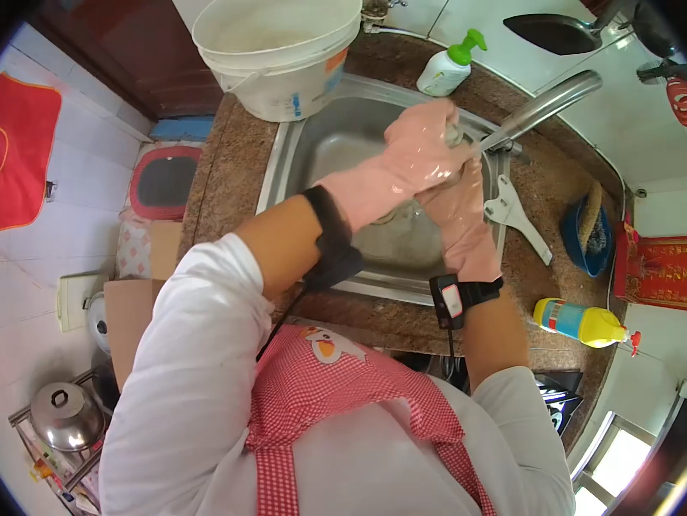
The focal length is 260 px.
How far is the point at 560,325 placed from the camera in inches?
14.23

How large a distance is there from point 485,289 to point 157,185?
150.3 cm

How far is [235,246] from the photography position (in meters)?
0.201

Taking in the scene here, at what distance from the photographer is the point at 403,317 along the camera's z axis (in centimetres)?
43.1

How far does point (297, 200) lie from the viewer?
9.09 inches

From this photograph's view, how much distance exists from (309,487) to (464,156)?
0.337 metres

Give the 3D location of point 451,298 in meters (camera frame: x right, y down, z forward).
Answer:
(0.131, 0.049, 0.297)

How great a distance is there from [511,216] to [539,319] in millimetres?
227

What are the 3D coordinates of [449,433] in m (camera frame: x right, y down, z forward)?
(0.092, 0.150, 0.176)

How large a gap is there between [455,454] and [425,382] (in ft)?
0.343

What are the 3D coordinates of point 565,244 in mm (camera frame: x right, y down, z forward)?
(542, -41, 468)

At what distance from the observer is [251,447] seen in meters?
0.119

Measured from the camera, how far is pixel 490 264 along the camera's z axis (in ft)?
0.958

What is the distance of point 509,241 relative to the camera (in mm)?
447

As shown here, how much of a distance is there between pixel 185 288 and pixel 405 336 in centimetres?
36.4

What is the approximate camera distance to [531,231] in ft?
1.452

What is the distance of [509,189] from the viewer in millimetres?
436
